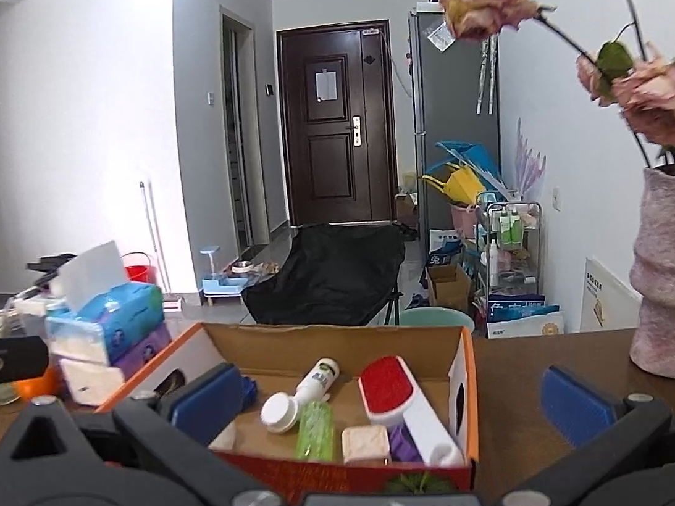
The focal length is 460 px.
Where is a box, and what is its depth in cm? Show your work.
Position in the image: (448, 281)
Opposite edges: (430, 288), (470, 288)
Span in pixels = 470 - 430 = 40 px
Physical span ~ 20.1 cm
Depth = focal length * physical span / span in pixels = 460 * 20.1 / 40 = 231.2 cm
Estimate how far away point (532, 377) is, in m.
0.509
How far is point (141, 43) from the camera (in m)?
2.303
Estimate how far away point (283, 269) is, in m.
1.771
